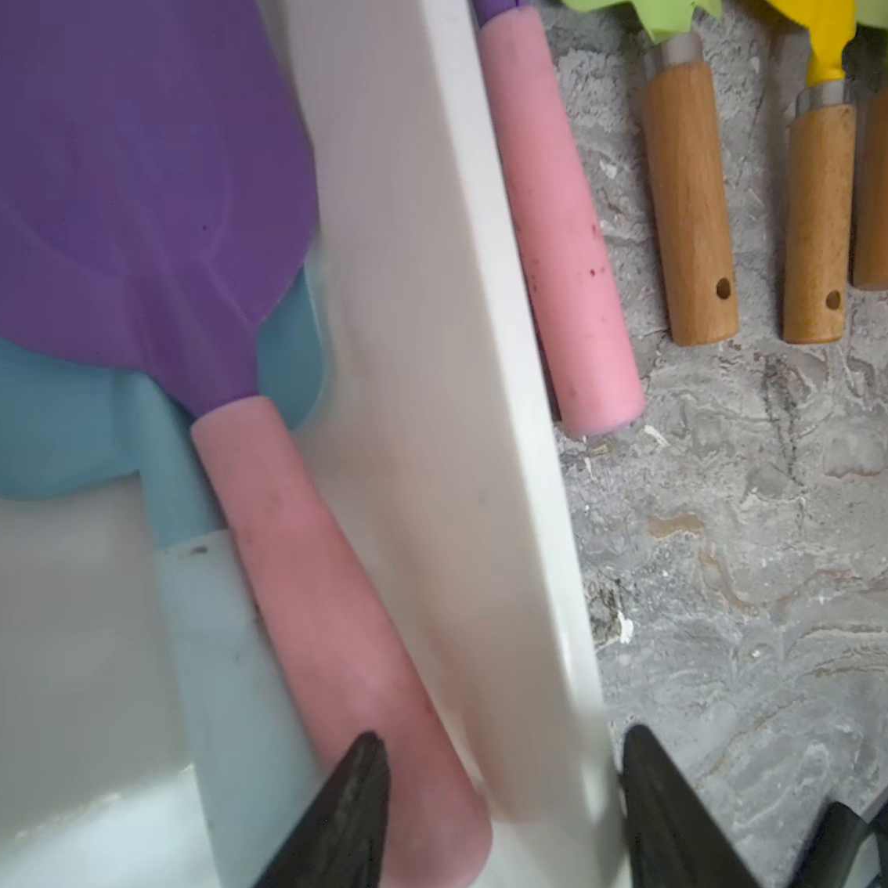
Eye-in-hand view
Q1. Lateral shift needed to align the end effector with the light blue shovel at (x=9, y=414)?
A: left by 8.9 cm B: right by 8.9 cm
A1. A

Q2. In image space from the wrist cam, does the gripper go up or down toward the purple shovel at (x=48, y=179)?
A: up B: down
A2. A

Q3. How far do I need to slide sideways to line up with the purple shovel at (x=48, y=179)?
A: right by 8.1 cm B: left by 8.1 cm
A3. B

Q4. Does the TCP fall short of the light blue shovel at (x=9, y=414) after 5 cm along its heading?
A: No B: Yes
A4. A

Q5. In gripper-forward terms, how far away is the purple shovel at (x=48, y=179) from the tips?
A: 4.2 cm B: 6.9 cm
A5. A

